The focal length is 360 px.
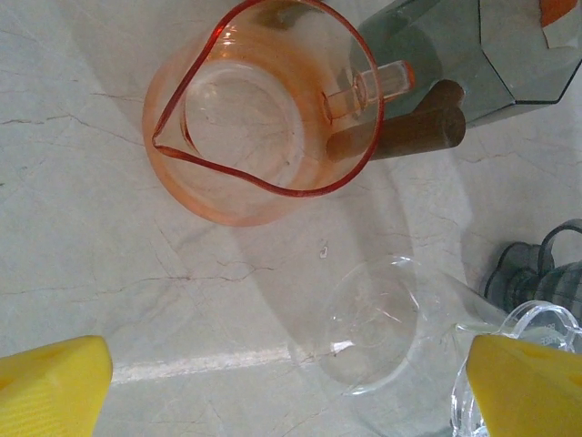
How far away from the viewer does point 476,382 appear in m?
0.089

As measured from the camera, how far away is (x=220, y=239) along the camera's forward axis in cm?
20.9

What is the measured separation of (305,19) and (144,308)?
16.4cm

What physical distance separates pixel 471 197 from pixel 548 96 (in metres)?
0.124

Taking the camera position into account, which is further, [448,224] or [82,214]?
[448,224]

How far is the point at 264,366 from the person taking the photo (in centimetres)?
22.3

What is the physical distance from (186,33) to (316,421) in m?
0.255

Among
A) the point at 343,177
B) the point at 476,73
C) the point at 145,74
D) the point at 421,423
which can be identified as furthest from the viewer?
the point at 421,423

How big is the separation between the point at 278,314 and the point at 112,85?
161 millimetres

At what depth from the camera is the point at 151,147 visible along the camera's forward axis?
0.191 metres

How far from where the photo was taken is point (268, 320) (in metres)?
0.223

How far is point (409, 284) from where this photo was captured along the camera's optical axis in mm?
268

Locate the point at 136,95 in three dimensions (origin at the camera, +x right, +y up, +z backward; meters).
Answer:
(-0.079, 0.066, -0.187)

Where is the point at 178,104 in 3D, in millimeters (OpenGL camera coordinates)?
(-36, 38, -118)

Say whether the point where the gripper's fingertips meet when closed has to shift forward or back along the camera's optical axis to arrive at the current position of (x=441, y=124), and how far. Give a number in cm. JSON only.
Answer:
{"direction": "forward", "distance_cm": 5.7}

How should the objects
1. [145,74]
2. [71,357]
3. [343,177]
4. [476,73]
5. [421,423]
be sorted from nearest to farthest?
[71,357], [343,177], [476,73], [145,74], [421,423]

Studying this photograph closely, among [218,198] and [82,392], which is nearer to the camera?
[82,392]

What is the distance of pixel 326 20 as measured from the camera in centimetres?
14.2

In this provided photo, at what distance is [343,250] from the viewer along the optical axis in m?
0.243

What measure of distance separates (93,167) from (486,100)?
0.199 m

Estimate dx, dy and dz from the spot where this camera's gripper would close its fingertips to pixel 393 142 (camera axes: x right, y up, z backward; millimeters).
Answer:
(51, 73, -80)

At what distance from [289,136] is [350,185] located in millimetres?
54

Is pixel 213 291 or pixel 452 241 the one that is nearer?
pixel 213 291

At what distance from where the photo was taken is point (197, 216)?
0.203 m

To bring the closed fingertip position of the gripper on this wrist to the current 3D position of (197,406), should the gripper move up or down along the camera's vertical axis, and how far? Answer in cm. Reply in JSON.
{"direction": "down", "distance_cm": 7.4}

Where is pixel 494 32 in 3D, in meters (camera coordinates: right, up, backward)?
(0.173, 0.155, -0.293)

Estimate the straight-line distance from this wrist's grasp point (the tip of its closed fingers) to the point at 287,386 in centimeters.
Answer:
15.6
